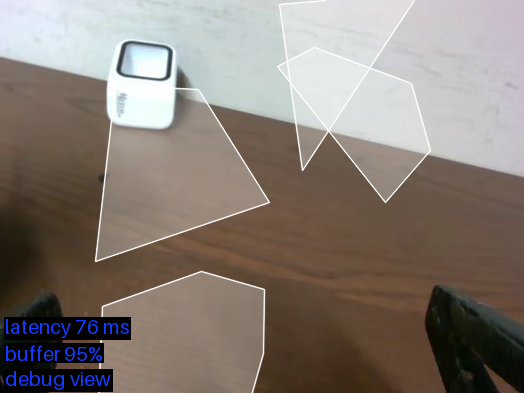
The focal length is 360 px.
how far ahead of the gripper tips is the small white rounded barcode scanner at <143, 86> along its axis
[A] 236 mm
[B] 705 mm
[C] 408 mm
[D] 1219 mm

C

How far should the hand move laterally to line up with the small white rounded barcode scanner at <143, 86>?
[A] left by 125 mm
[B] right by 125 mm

A

